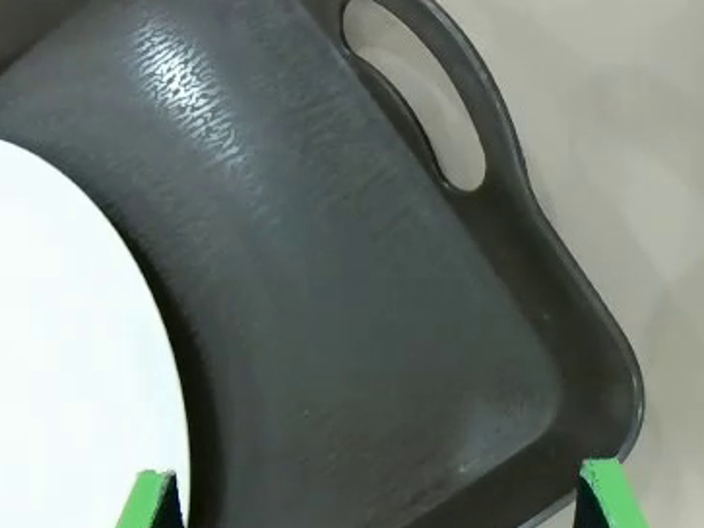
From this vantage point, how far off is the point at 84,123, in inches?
10.9 inches.
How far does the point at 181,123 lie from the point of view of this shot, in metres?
0.271 metres.
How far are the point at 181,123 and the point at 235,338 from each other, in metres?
0.088 metres.
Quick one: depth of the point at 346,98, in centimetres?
26.3 centimetres.
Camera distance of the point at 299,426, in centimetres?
24.8 centimetres.
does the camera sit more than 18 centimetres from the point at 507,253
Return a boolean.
True
